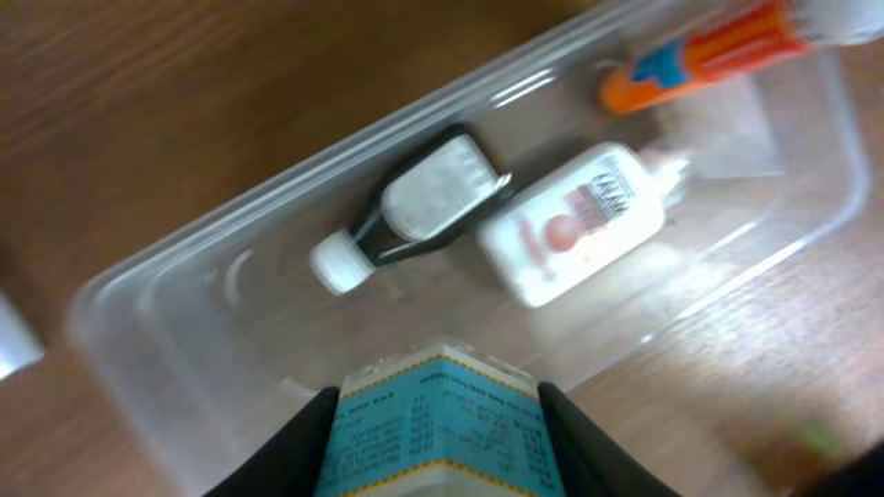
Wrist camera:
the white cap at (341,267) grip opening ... 25 mm
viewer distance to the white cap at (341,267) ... 236 mm
